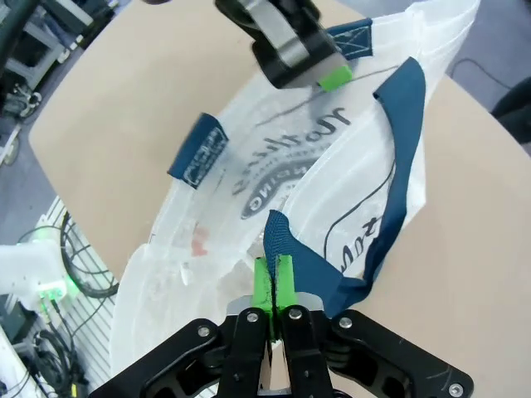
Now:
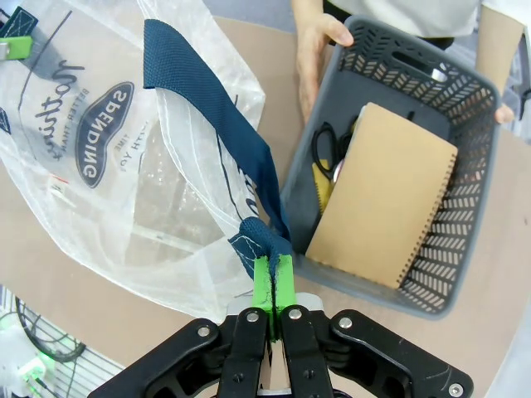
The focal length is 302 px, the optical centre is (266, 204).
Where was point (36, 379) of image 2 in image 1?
[52, 300]
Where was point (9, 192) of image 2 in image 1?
[107, 114]
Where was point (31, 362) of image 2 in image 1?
[55, 283]
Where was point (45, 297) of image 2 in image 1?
[105, 232]
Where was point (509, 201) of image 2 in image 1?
out of view
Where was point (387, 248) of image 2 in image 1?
[463, 317]
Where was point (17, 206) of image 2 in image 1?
[111, 131]
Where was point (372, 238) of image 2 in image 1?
[455, 303]
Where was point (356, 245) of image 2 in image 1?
[440, 305]
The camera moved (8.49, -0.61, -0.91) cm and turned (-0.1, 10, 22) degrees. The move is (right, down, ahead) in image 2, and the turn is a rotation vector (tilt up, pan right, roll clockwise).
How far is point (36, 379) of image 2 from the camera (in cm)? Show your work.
Match in image 1: (52, 300)
Lens distortion: too large to triangulate
Depth by eye: about 49.5 cm
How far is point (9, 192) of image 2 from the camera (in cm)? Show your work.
Match in image 1: (107, 114)
Lens distortion: too large to triangulate
Depth by eye: about 43.0 cm
